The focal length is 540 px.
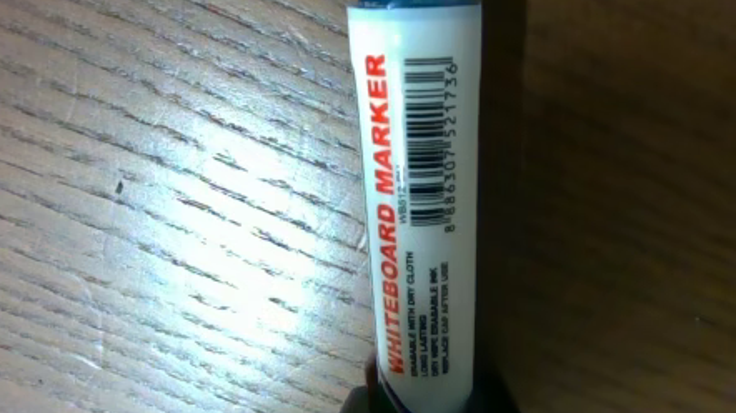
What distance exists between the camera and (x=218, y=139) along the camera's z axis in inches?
3.43

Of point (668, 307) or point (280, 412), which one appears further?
point (280, 412)

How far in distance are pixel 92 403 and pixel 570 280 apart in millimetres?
98

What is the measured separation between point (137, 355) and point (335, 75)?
0.222 feet

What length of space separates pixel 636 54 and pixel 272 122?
0.053 metres

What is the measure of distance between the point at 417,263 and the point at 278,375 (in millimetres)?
48

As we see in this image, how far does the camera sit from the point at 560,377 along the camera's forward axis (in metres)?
0.092

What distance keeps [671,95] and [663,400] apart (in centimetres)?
5.4

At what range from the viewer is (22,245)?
10.2cm

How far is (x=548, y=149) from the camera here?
0.255 feet

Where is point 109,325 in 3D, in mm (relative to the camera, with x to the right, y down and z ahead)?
(-48, 23, 105)

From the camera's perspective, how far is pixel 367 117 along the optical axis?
0.218ft

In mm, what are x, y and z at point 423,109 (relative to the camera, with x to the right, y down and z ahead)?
(7, -11, 63)

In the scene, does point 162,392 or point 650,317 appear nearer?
point 650,317

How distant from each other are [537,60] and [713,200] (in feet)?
0.111

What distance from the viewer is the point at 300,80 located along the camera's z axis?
8.1 centimetres

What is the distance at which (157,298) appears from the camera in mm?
101

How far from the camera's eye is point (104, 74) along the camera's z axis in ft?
0.284

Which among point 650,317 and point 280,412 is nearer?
point 650,317

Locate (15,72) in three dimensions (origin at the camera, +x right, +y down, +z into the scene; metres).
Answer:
(-0.054, -0.021, 0.089)

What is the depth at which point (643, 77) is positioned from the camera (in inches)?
2.82
